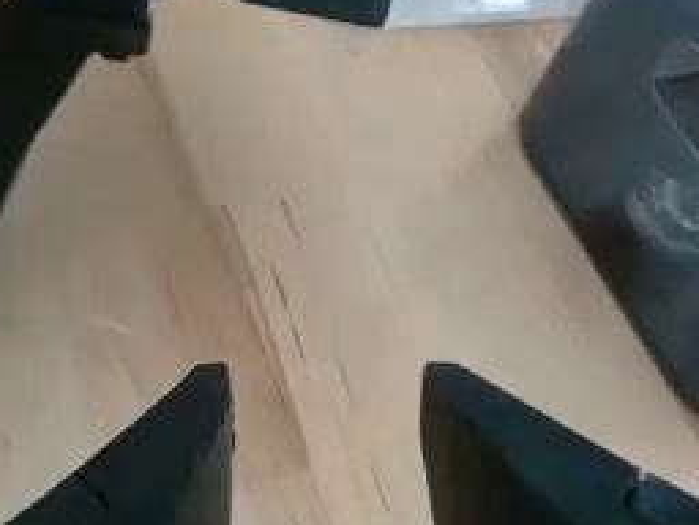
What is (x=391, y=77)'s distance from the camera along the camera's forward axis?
0.283m

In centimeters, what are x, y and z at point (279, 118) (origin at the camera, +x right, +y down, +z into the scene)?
(-2.1, -4.2, 25.6)

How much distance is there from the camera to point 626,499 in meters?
0.074

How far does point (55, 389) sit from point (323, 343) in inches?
2.64

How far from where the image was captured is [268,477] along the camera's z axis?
200 mm

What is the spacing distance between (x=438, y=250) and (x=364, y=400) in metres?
0.055

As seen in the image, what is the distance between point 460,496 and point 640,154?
174 mm

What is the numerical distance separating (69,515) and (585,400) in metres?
0.200

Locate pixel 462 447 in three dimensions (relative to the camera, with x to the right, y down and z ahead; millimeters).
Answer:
(11, 19, 94)

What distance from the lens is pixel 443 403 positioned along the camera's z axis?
0.325ft

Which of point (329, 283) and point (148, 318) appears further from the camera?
point (329, 283)

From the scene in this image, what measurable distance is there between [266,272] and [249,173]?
0.031m

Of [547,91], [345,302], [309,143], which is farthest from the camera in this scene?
[547,91]

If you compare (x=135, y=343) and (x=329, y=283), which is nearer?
(x=135, y=343)

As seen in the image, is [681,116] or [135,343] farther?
[681,116]

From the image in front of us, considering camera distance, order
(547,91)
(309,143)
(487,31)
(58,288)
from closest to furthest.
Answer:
(58,288) → (309,143) → (547,91) → (487,31)

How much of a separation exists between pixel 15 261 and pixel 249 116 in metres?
0.082

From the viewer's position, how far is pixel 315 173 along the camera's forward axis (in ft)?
0.822

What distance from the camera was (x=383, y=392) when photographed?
0.222 m

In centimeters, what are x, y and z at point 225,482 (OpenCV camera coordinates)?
(-1.3, 2.2, 9.0)

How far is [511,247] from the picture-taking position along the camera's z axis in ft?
0.866

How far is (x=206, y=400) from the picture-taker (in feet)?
0.299

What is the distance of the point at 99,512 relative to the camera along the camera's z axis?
0.065 metres
